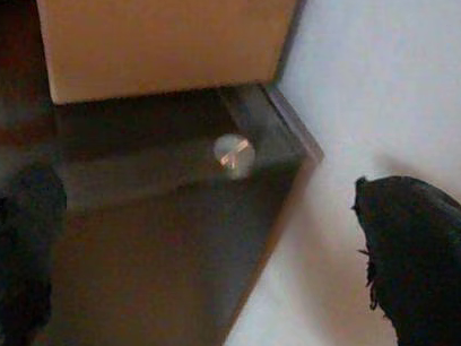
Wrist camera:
depth to the round metal stud at (x=233, y=153) ... 31.4 cm
object width the round metal stud at (x=233, y=153) ... 2.7 cm
